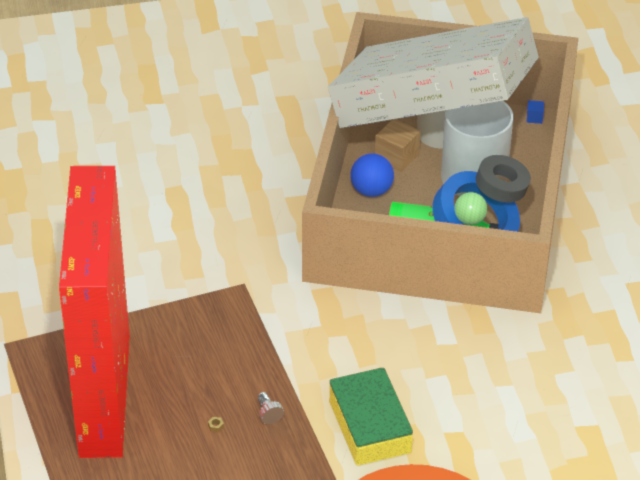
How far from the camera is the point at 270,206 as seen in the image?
8.624 feet

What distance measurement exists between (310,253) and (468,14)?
0.593 meters

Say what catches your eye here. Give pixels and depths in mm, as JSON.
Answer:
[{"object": "sponge", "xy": [370, 416], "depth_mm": 2321}]

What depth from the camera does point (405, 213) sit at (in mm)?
2543

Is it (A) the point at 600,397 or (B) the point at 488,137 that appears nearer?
(A) the point at 600,397

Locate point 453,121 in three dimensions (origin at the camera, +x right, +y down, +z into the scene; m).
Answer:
(0.174, -0.155, 2.638)

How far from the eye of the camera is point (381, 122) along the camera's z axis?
274.5cm

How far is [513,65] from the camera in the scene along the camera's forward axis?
2523 mm

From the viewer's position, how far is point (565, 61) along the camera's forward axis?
265.7 centimetres

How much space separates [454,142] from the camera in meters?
2.587

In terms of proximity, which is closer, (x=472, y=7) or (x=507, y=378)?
(x=507, y=378)

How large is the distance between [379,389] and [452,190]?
0.976 ft

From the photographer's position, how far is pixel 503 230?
242.7 centimetres

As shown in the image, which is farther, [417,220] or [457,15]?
[457,15]

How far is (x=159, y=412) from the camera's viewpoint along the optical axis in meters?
2.372

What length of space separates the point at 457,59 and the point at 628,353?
16.47 inches

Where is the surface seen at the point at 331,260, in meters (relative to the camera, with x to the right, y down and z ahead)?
(0.014, 0.025, 2.495)

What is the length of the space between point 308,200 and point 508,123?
0.317 m
